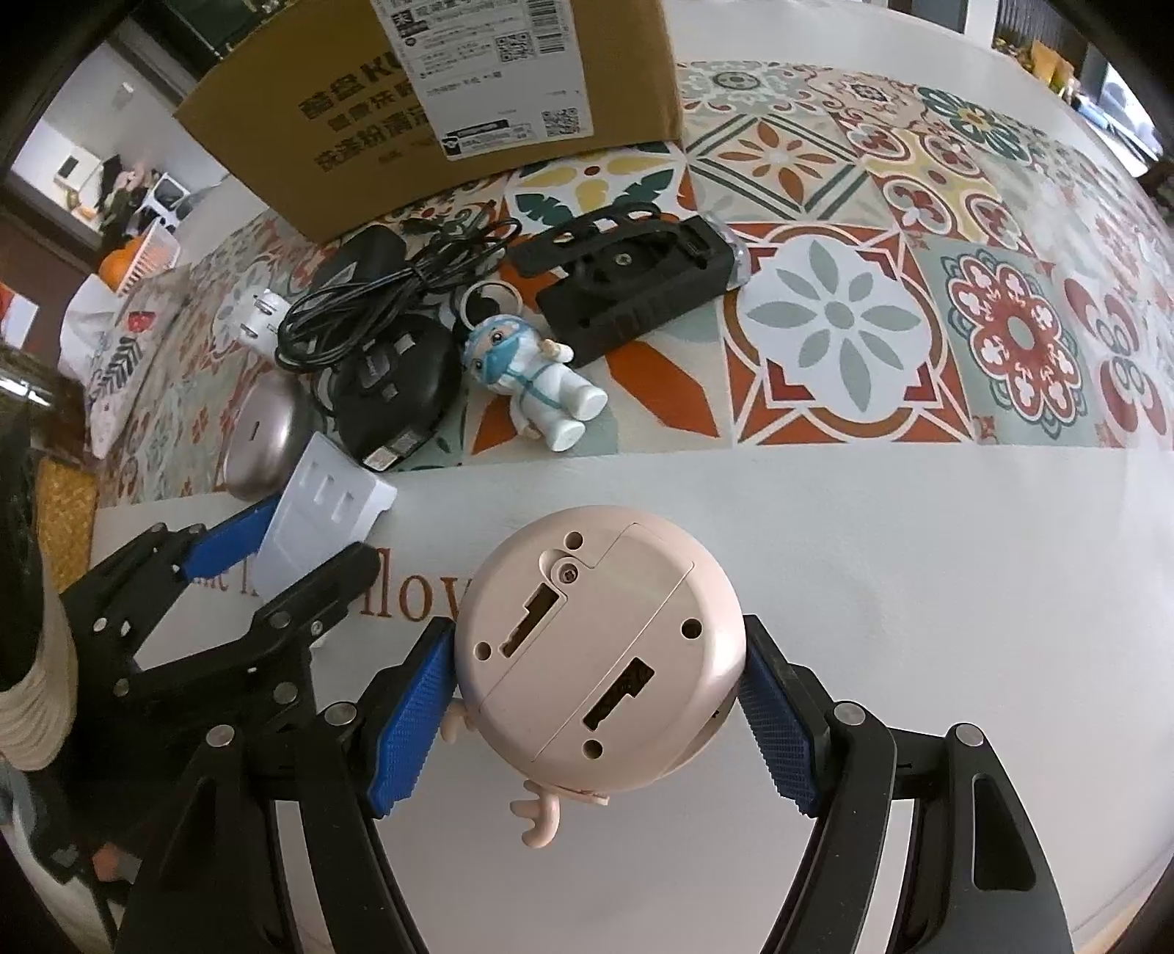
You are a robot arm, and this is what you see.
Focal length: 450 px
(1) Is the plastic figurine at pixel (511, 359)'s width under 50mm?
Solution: Yes
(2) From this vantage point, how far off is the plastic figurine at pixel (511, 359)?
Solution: About 132mm
